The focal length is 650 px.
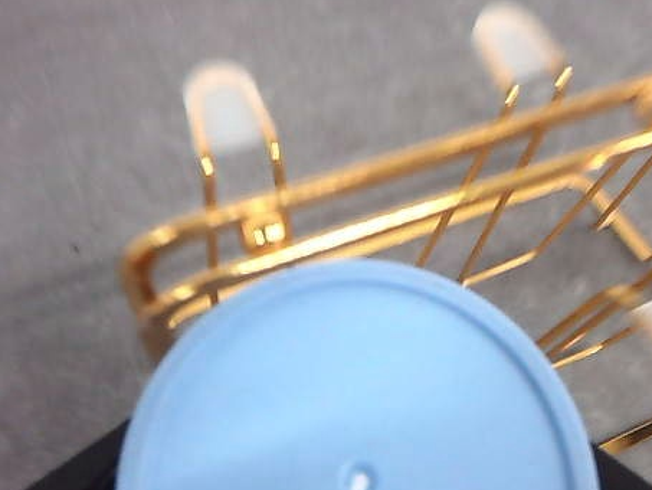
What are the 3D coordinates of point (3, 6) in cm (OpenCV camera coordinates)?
(-18.0, -13.3, 37.7)

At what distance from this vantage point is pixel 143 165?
33.1cm

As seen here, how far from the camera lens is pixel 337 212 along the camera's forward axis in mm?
325

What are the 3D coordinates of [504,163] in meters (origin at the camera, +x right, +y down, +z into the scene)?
(0.095, -0.043, 0.348)

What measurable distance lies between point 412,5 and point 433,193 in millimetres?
139

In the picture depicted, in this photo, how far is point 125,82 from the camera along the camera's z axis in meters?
0.357

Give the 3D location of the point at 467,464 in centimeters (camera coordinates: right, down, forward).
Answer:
(1.7, 2.6, 7.8)

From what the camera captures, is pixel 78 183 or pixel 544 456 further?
pixel 78 183

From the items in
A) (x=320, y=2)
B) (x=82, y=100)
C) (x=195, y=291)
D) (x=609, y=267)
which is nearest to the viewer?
(x=195, y=291)

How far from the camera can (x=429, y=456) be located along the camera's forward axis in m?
0.078

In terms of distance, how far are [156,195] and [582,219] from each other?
214 mm

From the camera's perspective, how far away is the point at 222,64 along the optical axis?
36.8 cm

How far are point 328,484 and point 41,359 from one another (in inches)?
9.35

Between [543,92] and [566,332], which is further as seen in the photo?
[543,92]

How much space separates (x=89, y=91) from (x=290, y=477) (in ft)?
1.051

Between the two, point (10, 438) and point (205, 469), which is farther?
point (10, 438)

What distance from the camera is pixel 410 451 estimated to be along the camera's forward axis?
0.254ft

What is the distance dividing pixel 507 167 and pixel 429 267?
0.256 feet

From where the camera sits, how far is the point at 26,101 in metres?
0.346

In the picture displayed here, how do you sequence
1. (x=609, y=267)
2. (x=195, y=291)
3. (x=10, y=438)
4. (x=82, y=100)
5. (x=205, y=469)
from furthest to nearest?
(x=82, y=100)
(x=609, y=267)
(x=10, y=438)
(x=195, y=291)
(x=205, y=469)

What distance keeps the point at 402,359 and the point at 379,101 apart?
299 millimetres

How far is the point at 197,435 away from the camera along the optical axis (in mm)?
76

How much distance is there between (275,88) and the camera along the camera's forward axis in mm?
363
